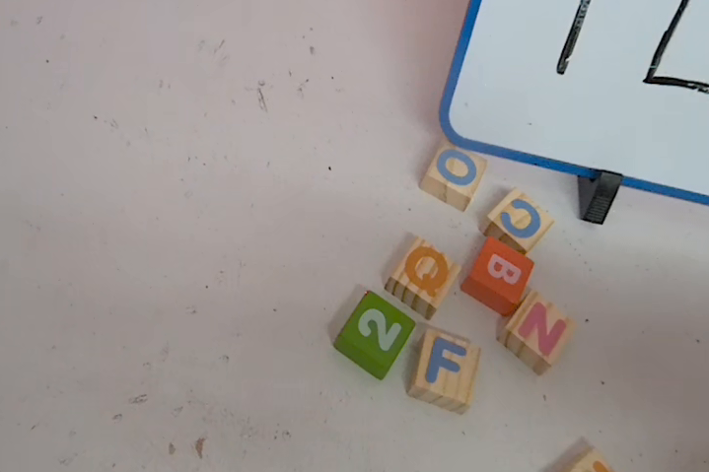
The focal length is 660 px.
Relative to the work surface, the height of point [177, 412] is 0.0 centimeters.
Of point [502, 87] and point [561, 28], point [561, 28] is higher.
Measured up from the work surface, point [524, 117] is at 3.9 centimeters.
